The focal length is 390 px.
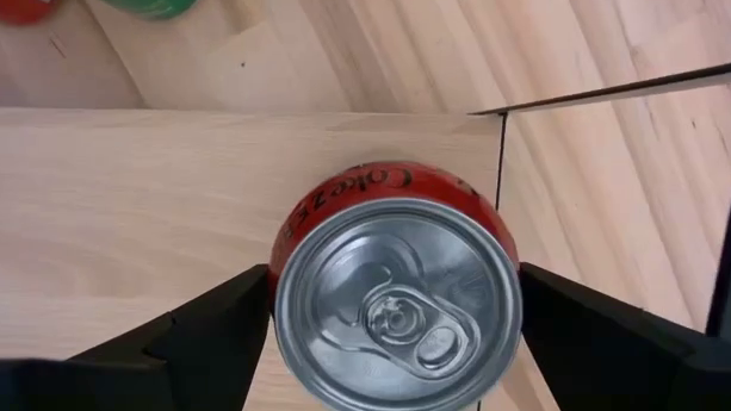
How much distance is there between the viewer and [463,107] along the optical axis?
0.820 feet

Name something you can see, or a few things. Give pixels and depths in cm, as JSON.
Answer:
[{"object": "red cola can", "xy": [391, 305], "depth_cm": 9.5}]

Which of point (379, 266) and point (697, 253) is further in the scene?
point (697, 253)

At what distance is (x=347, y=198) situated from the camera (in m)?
0.094

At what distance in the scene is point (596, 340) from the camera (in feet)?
0.243

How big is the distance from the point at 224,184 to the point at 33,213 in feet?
0.369

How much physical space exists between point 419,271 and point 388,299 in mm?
10

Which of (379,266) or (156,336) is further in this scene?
(379,266)

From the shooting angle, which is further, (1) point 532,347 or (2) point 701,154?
(2) point 701,154

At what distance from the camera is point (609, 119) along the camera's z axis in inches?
9.89

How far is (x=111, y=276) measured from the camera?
0.222m

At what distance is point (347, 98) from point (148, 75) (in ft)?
0.424

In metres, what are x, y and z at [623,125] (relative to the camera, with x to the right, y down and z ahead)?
(0.167, -0.052, 0.252)

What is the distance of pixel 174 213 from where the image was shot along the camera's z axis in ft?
0.705

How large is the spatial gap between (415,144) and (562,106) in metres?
0.113

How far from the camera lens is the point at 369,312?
95 mm

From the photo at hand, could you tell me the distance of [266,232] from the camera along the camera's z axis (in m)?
0.215

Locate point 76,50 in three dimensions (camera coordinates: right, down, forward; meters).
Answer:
(-0.185, -0.099, 0.244)
